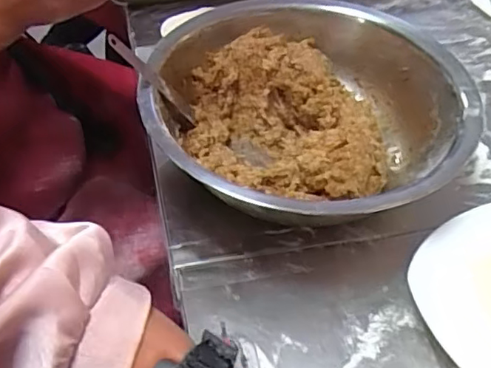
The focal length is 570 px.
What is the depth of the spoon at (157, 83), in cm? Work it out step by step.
Opposite edges: (112, 33), (192, 128)
Real size across the view ≈ 11.3 cm
Size in pixels = √((192 - 112)² + (128 - 33)²) = 124 px
Depth = focal length · real size / size in pixels = 570 · 11.3 / 124 = 51.9 cm
